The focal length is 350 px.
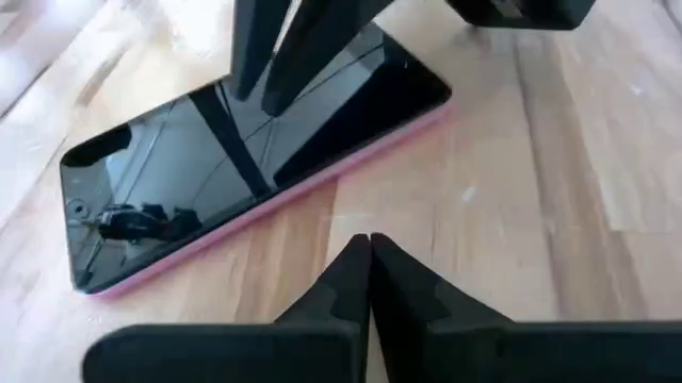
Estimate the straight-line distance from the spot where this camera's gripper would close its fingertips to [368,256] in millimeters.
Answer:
23

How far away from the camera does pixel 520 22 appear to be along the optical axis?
0.424 feet

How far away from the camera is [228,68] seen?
0.549 feet

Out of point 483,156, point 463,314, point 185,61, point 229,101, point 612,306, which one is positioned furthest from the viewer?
point 185,61

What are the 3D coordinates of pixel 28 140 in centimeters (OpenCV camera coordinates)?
(-14.6, -2.5, 16.1)

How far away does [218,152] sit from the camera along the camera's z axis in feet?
0.437

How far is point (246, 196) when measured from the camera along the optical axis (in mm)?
122

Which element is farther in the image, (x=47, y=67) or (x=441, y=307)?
(x=47, y=67)

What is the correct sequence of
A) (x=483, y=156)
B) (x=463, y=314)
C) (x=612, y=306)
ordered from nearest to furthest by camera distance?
(x=463, y=314)
(x=612, y=306)
(x=483, y=156)

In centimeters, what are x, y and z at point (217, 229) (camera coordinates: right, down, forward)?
(-4.1, 1.2, 11.7)

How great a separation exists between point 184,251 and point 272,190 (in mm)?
35

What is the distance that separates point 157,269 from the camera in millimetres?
115

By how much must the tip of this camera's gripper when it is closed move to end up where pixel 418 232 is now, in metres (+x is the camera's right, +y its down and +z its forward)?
(0.014, -0.006, 0.001)

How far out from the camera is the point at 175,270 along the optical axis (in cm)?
11.5

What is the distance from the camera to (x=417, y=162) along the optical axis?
12.4cm

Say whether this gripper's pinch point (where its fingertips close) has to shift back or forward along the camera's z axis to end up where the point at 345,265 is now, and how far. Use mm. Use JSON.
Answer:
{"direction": "back", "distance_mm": 29}

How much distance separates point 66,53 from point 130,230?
0.147 metres

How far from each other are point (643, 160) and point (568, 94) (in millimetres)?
35

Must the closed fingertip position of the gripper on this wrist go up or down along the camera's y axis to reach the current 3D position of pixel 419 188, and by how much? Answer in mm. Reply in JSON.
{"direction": "up", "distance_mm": 20}

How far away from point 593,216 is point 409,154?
0.060m

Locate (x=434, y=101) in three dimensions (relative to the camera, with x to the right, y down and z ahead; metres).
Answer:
(0.036, -0.035, 0.132)

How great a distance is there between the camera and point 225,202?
0.398ft

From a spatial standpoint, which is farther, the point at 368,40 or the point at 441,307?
the point at 368,40

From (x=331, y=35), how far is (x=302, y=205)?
0.057 meters

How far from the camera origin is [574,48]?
144mm

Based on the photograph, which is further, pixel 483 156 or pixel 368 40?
pixel 368 40

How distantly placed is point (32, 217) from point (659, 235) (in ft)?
0.713
